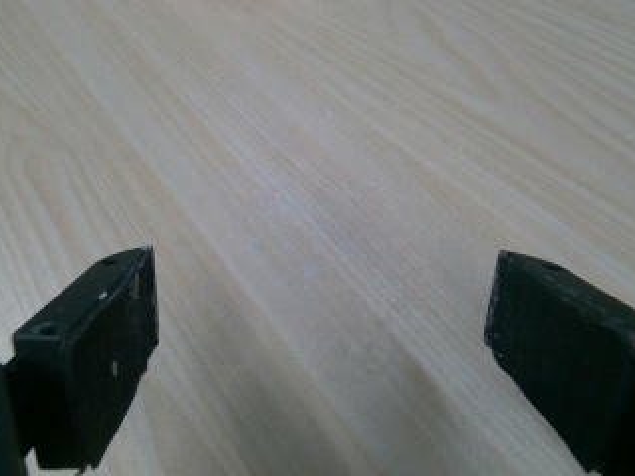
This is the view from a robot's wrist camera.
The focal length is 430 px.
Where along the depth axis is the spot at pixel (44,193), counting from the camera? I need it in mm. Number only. 153
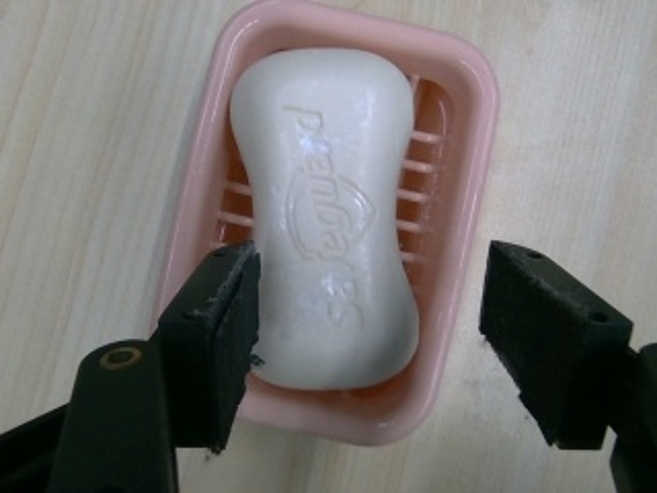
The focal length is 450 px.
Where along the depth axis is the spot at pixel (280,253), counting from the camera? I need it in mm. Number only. 112
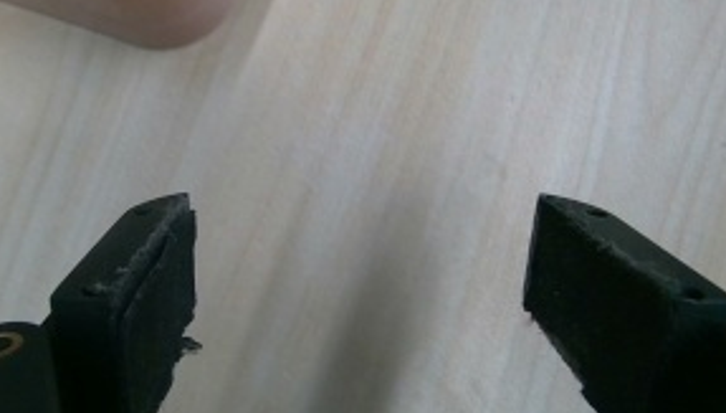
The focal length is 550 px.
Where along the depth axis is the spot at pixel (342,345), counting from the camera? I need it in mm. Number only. 141
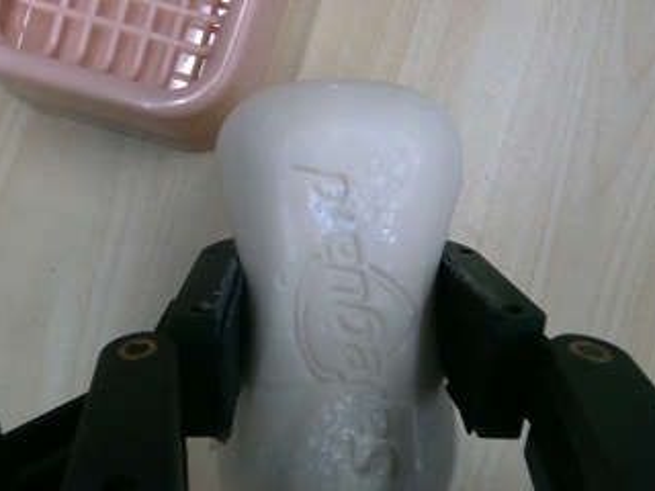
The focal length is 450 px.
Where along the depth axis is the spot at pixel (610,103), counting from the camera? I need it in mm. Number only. 159
